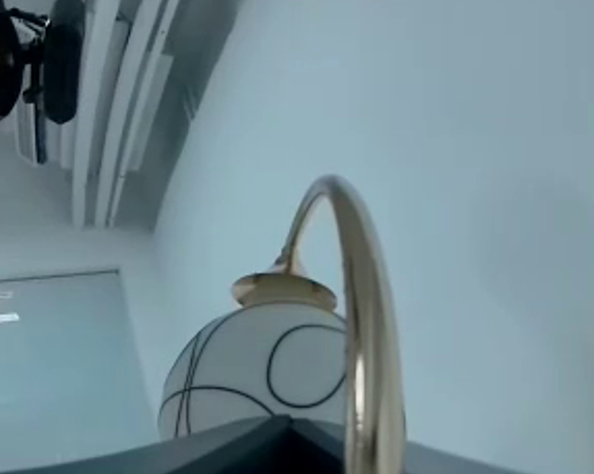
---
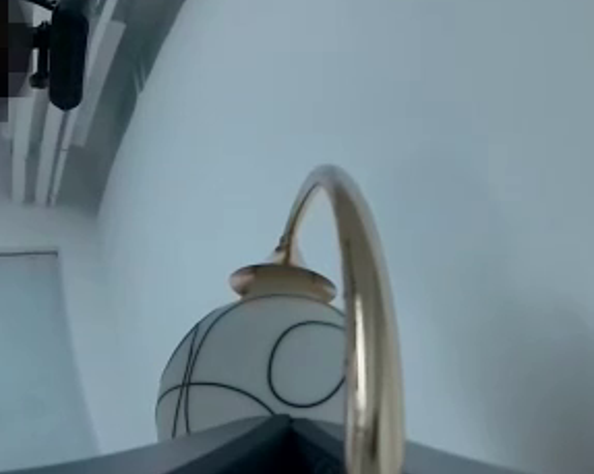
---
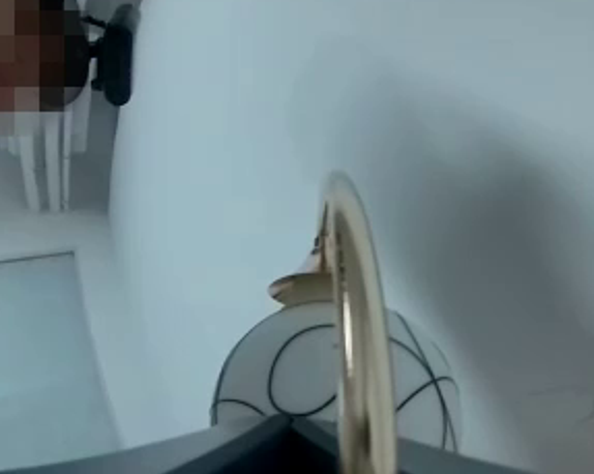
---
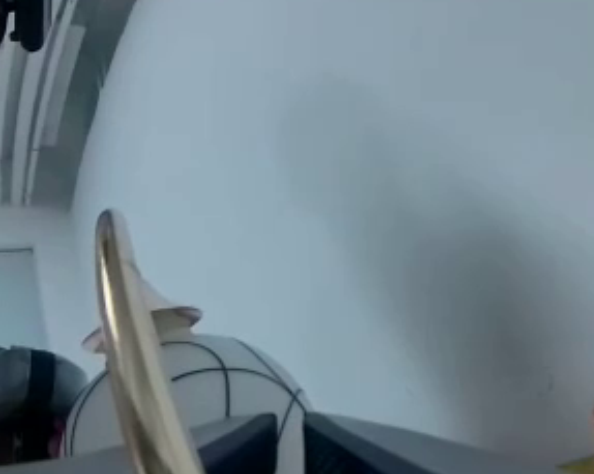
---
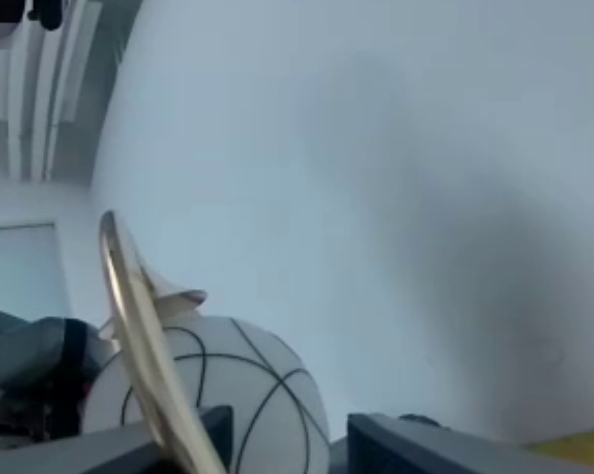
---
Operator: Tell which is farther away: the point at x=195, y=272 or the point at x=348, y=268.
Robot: The point at x=195, y=272.
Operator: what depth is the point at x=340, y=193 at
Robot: 0.555 m.
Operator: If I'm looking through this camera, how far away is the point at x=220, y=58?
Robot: 0.787 m.
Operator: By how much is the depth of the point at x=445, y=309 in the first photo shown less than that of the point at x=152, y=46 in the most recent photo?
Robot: 0.534 m.
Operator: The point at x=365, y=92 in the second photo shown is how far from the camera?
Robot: 0.563 m.
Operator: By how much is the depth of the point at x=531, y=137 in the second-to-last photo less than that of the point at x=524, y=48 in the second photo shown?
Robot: 0.049 m.
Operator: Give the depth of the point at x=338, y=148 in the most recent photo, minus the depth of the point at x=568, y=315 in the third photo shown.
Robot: 0.319 m.
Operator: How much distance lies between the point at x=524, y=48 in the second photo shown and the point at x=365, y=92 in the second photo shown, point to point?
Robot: 0.283 m.
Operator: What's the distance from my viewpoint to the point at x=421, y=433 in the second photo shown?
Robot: 0.468 m.
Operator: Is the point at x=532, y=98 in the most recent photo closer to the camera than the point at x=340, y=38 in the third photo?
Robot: Yep.
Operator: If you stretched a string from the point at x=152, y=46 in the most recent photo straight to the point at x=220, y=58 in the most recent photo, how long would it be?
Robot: 0.612 m.
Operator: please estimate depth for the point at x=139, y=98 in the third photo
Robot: 1.236 m.
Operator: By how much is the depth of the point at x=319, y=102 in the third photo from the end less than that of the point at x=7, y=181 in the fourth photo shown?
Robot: 1.226 m.
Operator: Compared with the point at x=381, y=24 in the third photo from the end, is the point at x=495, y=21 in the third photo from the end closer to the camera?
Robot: Yep.
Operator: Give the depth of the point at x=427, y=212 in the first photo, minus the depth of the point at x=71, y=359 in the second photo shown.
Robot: -0.900 m.
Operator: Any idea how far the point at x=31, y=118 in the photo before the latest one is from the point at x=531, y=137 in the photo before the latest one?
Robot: 2.207 m.
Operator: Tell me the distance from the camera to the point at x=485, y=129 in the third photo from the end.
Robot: 0.282 m.
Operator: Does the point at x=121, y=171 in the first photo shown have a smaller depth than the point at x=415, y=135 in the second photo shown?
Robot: Nope.
